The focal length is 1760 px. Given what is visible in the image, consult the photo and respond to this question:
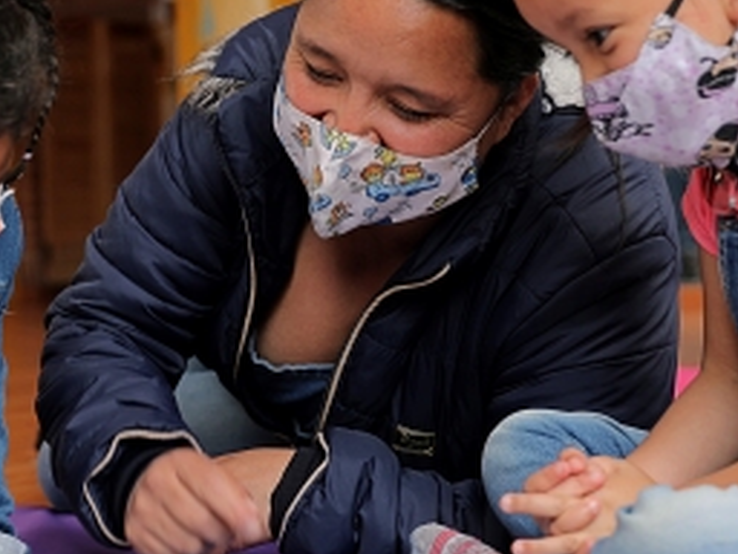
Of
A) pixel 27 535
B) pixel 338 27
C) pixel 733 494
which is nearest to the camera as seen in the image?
pixel 733 494

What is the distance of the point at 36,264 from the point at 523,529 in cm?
573

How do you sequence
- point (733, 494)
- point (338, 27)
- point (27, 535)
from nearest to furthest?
point (733, 494)
point (338, 27)
point (27, 535)

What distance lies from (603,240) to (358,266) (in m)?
0.24

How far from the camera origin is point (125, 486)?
145 cm

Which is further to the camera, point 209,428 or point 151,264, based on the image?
point 209,428

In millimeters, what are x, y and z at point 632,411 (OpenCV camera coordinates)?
(233, 119, 1582)

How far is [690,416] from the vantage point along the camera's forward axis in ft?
4.48

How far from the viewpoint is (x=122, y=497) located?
4.78 ft

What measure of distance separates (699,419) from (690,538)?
28 cm

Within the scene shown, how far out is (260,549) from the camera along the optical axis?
1.72 meters

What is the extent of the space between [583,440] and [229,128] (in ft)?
1.40

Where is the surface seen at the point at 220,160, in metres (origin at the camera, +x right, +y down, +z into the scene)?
(-0.14, -0.11, 1.62)

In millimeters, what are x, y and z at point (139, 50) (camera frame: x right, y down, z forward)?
(-911, -900, 6967)

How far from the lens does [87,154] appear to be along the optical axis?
682cm

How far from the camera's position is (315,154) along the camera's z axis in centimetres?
145

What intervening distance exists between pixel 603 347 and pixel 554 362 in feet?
0.15

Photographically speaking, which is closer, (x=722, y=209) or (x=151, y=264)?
(x=722, y=209)

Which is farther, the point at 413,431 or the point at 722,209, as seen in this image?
the point at 413,431

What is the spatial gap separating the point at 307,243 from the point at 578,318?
0.91 feet

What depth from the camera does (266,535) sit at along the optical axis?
1.44m

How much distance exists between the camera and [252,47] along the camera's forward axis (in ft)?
5.46

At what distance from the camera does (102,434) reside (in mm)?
1465
